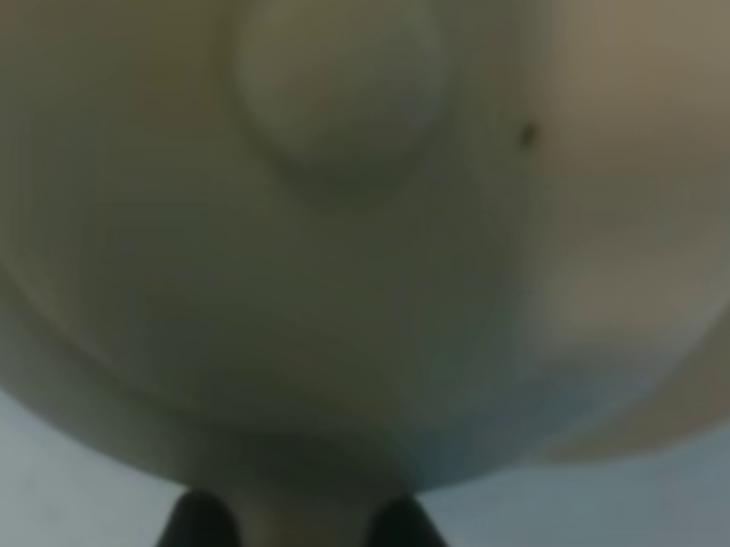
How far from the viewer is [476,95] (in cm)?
9.4

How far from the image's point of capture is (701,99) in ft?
0.330

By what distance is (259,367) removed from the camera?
9.9 centimetres

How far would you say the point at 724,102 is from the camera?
10.2cm

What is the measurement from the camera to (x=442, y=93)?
0.093m

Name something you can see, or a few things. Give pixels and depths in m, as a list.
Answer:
- lid knob [341,70]: 0.090 m
- brown teapot [360,215]: 0.096 m

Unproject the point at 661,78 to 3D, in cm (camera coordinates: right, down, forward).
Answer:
(2.2, -1.5, 9.9)

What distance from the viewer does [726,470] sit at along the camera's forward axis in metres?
0.224

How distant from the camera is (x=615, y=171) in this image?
0.326 feet

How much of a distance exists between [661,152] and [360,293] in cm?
2.6

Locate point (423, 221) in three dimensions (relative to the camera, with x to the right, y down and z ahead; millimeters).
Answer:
(4, -4, 97)

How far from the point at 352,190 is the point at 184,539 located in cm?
3.6

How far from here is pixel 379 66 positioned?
0.091 m
